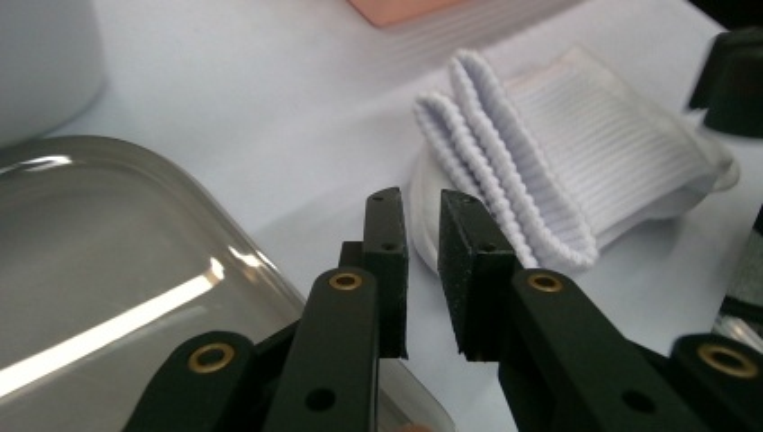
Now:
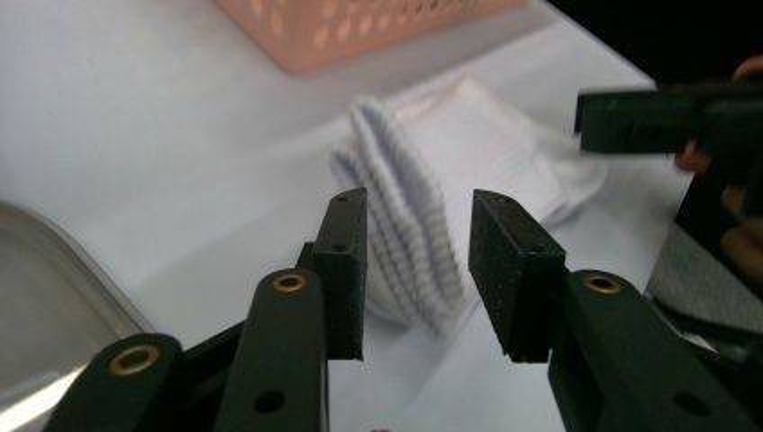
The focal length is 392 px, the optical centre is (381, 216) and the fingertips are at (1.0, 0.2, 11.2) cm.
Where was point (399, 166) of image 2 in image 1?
[498, 123]
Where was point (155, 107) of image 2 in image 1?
[252, 56]
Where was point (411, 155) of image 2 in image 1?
[511, 113]
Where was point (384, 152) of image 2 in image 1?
[482, 107]
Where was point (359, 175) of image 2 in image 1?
[453, 131]
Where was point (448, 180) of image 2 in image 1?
[551, 145]
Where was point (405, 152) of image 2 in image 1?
[506, 109]
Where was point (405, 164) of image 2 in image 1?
[505, 121]
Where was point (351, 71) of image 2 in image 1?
[435, 26]
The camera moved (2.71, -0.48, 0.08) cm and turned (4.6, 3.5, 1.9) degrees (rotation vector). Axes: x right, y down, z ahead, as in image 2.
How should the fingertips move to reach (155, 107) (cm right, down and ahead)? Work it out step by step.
In image 1: (252, 56)
Lens distortion: small
With the camera's turn undone = (252, 56) rotated by (-4.6, -3.5, -1.9) degrees = (224, 93)
Shift in x = 224 - 155 = 69 px
Pixels from centre = 224 - 381 = -157 px
Depth = (focal length × move right - pixels from centre × move ahead) / shift = (392 × 2.71 - (-157) × 0.08) / 69 = (1062.32 - (-12.56)) / 69 = 1074.88 / 69 = 15.6 cm
Right of the camera = (x - centre x) × depth / focal length = (155 - 381) × 15.6 / 392 = -9.0 cm
Down from the camera = (y - centre y) × depth / focal length = (107 - 216) × 15.6 / 392 = -4.3 cm
Offset = (right, down, depth) - fingertips = (-9.0, -4.3, 15.6) - (1.0, 0.2, 11.2) = (-10.0, -4.5, 4.4) cm
If I closed now, would that point be between the fingertips? no
